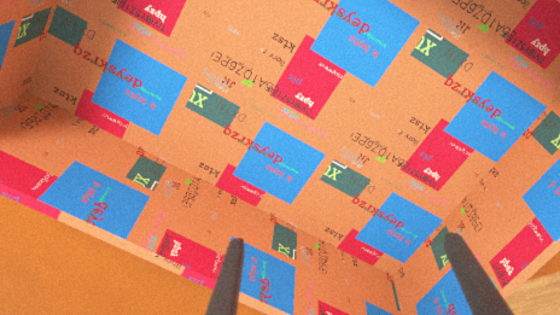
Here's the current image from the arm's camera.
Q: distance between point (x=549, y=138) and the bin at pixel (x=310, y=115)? About 12.0 centimeters
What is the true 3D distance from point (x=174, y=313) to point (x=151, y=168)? About 12.4 centimeters
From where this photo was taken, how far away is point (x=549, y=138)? About 22.7 centimeters
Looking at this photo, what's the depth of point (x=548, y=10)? About 21.9 centimeters
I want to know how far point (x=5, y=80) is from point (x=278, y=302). About 16.3 centimeters
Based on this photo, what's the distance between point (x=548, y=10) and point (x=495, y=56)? About 3.0 centimeters
